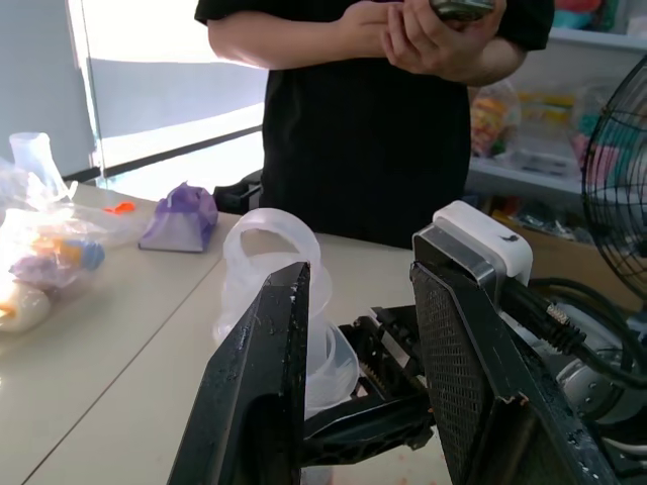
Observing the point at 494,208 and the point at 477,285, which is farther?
the point at 494,208

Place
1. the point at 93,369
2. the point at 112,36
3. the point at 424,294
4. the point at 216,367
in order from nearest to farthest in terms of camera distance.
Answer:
the point at 216,367 → the point at 424,294 → the point at 93,369 → the point at 112,36

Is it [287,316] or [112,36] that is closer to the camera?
[287,316]

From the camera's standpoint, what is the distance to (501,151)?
1358 mm

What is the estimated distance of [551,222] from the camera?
4.308 ft

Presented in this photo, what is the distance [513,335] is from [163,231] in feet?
1.848

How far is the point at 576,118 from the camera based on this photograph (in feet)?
4.162

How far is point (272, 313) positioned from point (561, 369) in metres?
0.223

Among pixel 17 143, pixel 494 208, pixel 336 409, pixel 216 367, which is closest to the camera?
pixel 216 367

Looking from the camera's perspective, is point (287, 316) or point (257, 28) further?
point (257, 28)

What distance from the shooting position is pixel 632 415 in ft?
0.838

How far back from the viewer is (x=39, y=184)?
53.0 centimetres

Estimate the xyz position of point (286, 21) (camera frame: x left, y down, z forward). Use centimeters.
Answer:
(5.1, -31.8, 55.8)

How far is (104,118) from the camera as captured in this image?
37.67 inches

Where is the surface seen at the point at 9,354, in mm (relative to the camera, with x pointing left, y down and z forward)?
(306, 106, 384)

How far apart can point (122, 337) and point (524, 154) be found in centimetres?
130.9

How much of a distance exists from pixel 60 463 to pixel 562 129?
1.500m

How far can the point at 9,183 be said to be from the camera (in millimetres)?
524

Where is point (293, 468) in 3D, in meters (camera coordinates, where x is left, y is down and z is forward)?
(0.005, 0.037, 0.066)

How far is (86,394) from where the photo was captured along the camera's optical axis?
1.176 ft

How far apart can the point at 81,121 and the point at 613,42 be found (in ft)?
4.635

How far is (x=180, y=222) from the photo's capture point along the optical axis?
0.574 metres
